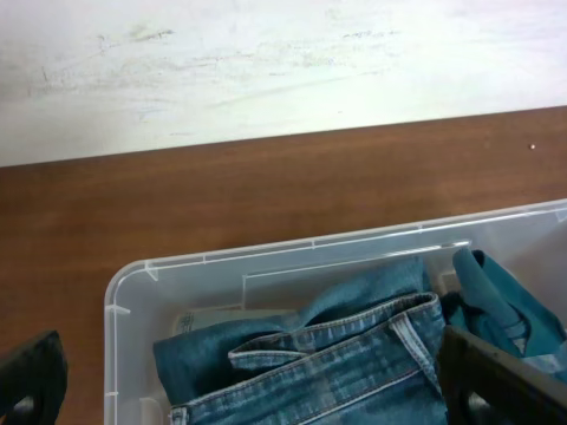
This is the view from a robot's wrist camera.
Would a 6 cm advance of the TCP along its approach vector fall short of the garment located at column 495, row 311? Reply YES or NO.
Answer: YES.
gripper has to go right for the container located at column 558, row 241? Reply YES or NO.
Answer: YES.
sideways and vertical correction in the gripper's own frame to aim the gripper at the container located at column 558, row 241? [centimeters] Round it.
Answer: The in-plane displacement from the gripper axis to the container located at column 558, row 241 amounts to 26 cm to the right and 9 cm down.
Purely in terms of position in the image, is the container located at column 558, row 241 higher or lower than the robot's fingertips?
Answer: The container located at column 558, row 241 is higher in the image.
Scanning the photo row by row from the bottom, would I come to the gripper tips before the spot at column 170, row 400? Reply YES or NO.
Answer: NO.
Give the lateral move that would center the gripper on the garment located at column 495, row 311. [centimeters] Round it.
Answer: To line the gripper up with the garment located at column 495, row 311, it needs to move 17 cm to the right.
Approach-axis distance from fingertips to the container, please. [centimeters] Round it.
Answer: The axial distance from the jaws to the container is 21 cm.
